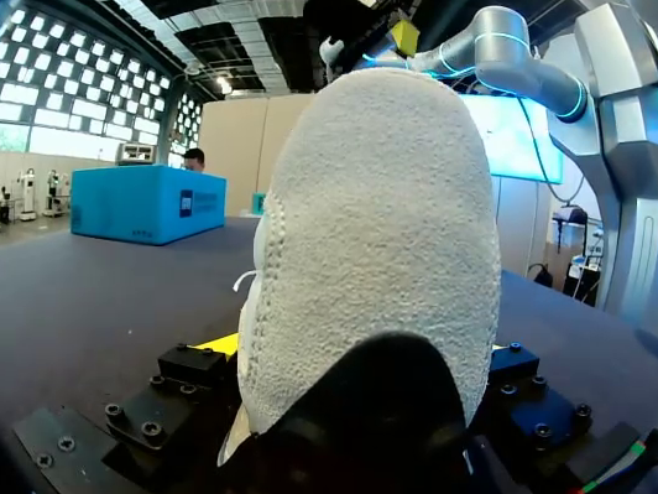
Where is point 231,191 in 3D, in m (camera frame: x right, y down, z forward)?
(-0.956, -0.531, 2.396)

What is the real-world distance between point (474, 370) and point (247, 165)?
2.566m

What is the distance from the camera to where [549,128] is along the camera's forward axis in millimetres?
455

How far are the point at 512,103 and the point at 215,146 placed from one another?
2713mm

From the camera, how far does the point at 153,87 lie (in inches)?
170.94

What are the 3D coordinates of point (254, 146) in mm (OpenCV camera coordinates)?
(-733, -948, 2311)

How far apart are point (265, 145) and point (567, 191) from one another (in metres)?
3.200

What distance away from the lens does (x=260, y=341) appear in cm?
5.3

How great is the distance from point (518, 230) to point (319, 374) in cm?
285.2

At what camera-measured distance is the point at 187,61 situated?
427.3 centimetres

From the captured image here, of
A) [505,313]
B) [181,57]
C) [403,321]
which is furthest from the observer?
[181,57]

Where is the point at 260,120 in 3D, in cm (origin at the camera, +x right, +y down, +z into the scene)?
(-68.7, -120.8, 226.8)

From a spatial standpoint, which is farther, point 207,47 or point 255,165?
point 207,47

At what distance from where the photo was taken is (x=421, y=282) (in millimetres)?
49

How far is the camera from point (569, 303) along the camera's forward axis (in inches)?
9.11

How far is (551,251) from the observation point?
2.131m

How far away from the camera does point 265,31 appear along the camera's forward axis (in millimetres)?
3780

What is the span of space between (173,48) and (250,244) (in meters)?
6.382

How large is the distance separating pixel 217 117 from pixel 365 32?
8.599 ft

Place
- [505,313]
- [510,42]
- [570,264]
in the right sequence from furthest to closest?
[570,264]
[510,42]
[505,313]

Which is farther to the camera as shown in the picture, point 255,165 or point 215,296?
point 255,165

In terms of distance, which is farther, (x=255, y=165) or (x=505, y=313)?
(x=255, y=165)

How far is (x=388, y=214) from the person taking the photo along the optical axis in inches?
1.97
